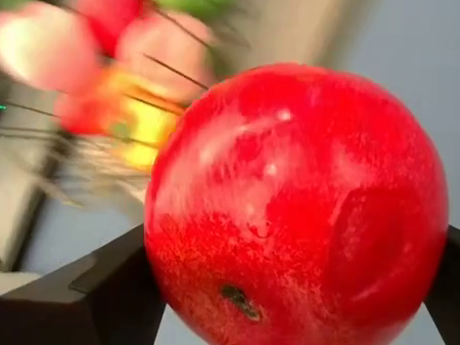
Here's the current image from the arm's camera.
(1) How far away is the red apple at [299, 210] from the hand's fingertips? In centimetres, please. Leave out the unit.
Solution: 4.8
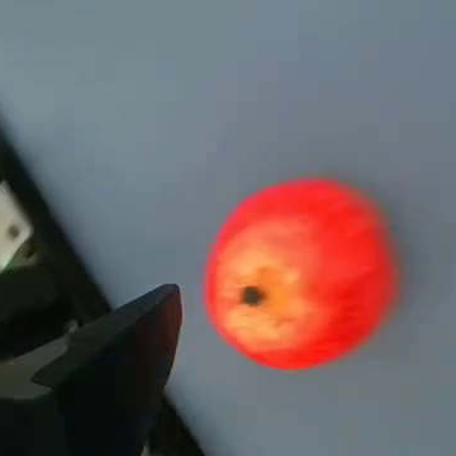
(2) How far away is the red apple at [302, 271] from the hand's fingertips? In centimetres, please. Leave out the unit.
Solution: 4.0
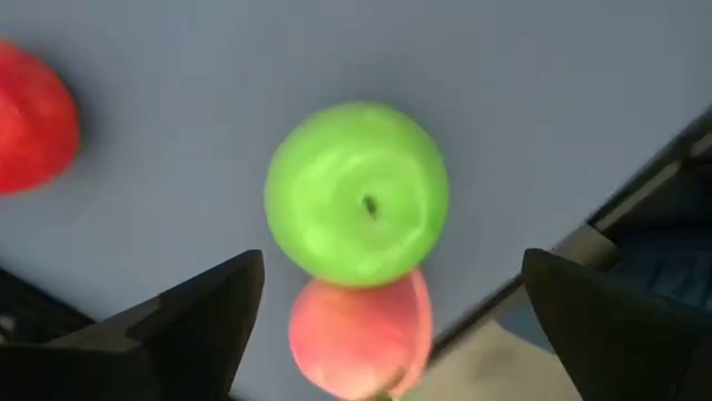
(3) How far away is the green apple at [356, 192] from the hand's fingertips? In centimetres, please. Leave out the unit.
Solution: 3.7
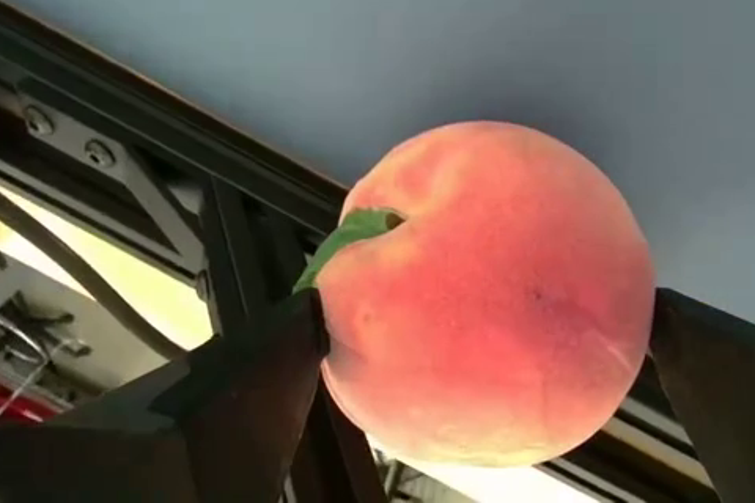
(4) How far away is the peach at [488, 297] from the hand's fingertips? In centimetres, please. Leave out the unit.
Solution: 1.9
